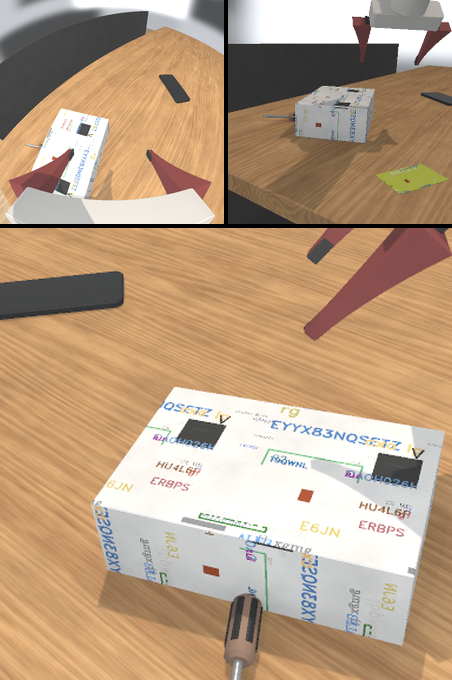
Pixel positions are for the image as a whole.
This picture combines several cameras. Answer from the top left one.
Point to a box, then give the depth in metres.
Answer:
[84,146], 0.238 metres

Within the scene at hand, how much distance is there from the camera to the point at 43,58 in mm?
524

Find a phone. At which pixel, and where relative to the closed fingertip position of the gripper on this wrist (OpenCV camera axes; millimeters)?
(174,88), offset (253, -152, 263)

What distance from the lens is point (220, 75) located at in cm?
54.1

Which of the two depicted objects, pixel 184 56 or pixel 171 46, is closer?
pixel 184 56

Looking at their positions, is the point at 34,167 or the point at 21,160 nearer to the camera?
the point at 34,167

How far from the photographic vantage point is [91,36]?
2.357ft

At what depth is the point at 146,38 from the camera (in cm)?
75.3

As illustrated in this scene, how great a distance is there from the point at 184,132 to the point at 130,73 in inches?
12.31

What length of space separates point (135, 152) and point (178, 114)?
20.1 cm

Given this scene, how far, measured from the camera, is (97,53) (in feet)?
2.876

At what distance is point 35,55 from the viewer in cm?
48.0

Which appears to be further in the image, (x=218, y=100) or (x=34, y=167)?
(x=218, y=100)

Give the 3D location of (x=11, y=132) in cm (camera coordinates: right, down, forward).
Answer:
(-36.4, 7.5, 31.5)

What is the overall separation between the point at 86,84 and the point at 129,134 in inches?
9.90

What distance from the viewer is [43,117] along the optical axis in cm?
35.3

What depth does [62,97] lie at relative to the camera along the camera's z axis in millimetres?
402

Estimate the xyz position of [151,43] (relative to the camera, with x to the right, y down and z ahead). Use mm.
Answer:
(279, -486, 701)

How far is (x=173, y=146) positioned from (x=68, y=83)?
438mm
